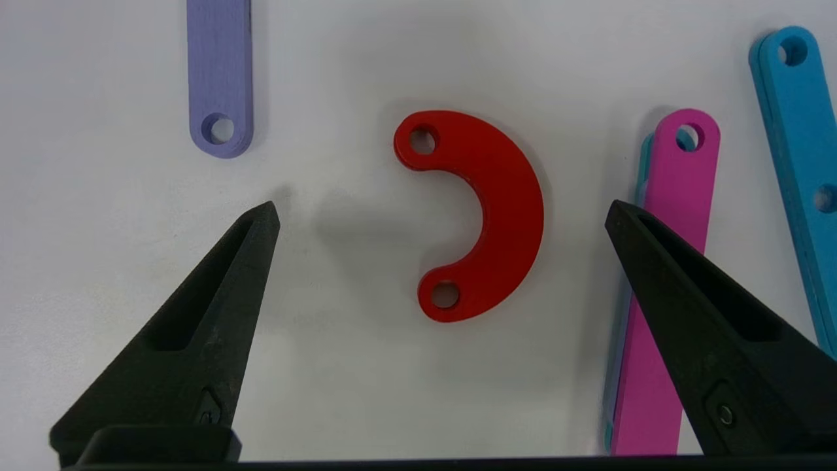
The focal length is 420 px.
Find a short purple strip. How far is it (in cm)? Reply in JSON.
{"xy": [220, 78], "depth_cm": 13.3}
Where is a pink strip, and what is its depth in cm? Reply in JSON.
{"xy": [651, 375], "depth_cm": 13.2}
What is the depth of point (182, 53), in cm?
14.0
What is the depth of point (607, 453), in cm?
14.2
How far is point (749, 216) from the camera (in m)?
0.15
